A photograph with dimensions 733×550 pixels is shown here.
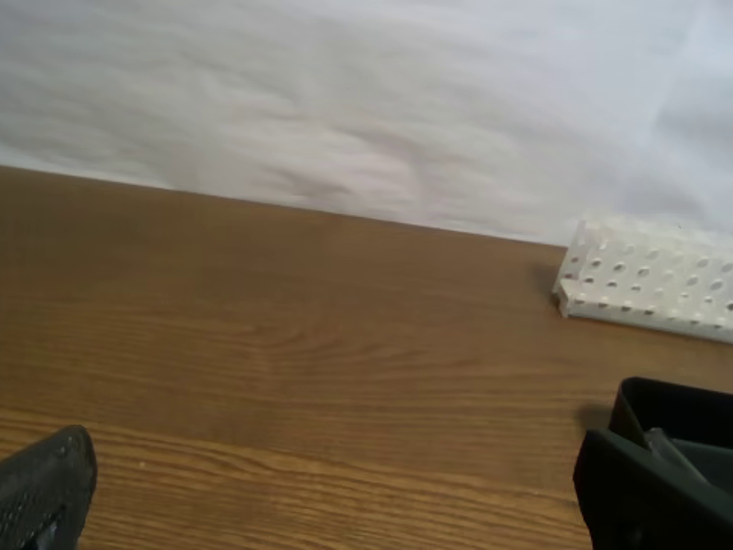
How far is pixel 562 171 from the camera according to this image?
23.93 inches

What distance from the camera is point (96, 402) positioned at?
31.2cm

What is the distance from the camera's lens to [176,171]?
0.621 m

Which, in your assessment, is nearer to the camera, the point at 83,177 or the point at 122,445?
the point at 122,445

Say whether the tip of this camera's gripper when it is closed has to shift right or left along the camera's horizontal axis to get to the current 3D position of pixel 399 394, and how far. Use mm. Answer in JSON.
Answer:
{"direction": "right", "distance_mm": 30}

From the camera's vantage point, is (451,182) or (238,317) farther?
(451,182)

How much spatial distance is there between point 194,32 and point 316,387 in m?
0.425

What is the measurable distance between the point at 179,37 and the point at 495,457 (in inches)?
20.93

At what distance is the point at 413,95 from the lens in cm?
56.9

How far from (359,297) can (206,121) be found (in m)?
0.301

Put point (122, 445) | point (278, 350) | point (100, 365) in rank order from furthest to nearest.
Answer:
point (278, 350), point (100, 365), point (122, 445)

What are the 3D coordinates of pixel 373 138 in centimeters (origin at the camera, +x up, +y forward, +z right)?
(16.4, 59.5, 0.7)

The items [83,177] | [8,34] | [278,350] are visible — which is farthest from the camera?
[83,177]

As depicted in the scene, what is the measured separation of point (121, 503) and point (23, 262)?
29.5 centimetres

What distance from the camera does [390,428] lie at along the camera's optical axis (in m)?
0.337

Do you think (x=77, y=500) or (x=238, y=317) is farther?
(x=238, y=317)

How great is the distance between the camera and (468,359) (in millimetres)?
417

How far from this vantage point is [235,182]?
0.626 m

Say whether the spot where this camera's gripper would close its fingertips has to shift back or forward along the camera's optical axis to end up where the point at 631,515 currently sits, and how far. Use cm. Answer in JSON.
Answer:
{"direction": "back", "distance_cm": 1.7}

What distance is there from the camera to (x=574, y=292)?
0.480 m

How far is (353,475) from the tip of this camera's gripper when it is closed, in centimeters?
22.0

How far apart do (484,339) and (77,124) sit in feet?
1.802

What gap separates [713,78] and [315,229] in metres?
0.462

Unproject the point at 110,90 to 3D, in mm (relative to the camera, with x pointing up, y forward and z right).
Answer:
(222, 574, -308)

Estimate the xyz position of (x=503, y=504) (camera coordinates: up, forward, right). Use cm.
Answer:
(-13.7, 29.9, 8.1)

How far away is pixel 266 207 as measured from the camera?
2.056 feet

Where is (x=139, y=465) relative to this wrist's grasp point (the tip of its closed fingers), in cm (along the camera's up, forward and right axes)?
(-7.5, 18.3, -12.6)
